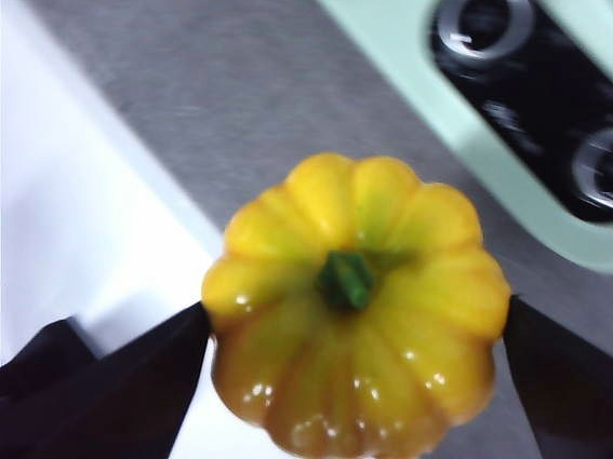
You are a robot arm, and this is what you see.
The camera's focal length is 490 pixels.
shift to point the fingers at the knob at (x=487, y=15): right 5.4 centimetres and up 6.9 centimetres
depth of the knob at (x=487, y=15): 20.4 centimetres
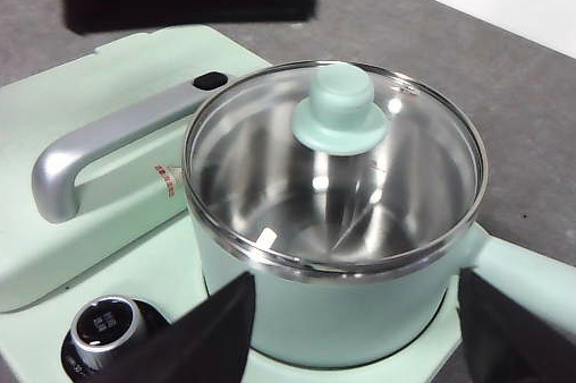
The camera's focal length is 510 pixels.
shift to point the fingers at the knob at (x=109, y=325): left 12.6 centimetres and down 9.9 centimetres
depth of the knob at (x=109, y=325): 26.2 centimetres
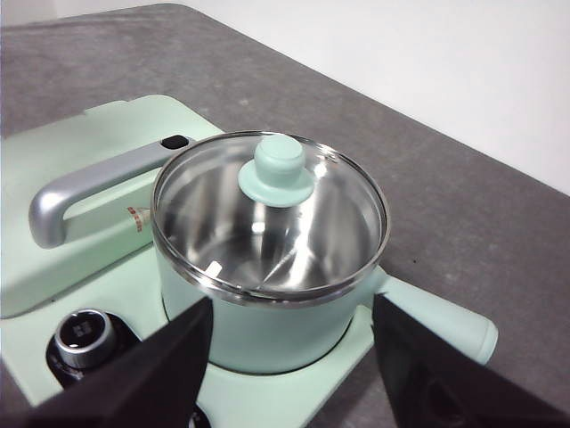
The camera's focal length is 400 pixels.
shift to point the fingers at the knob at (x=85, y=339): left 13.1 centimetres and down 9.5 centimetres
depth of the knob at (x=85, y=339): 25.6 centimetres
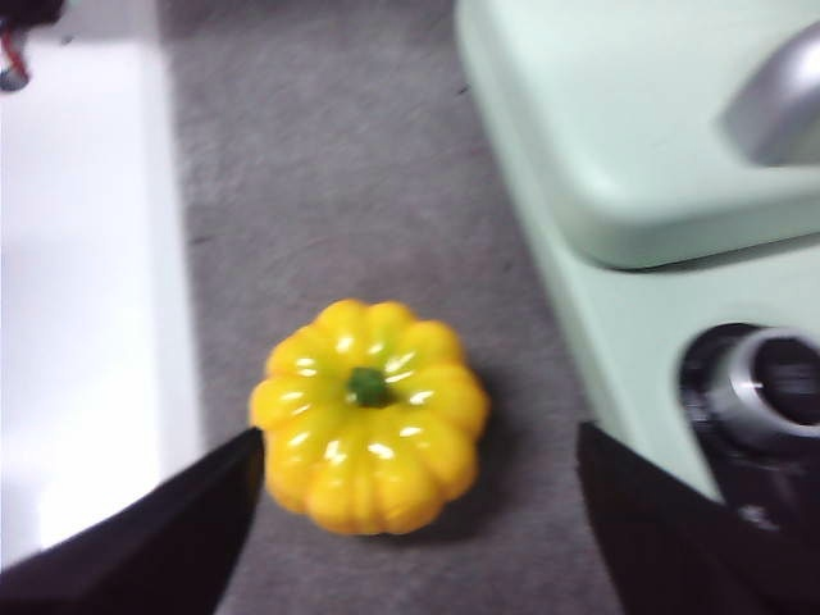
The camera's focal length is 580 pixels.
shift to point the fingers at the lid: right 6.7 centimetres and up 6.8 centimetres
depth of the knob at (x=764, y=383): 16.4 centimetres
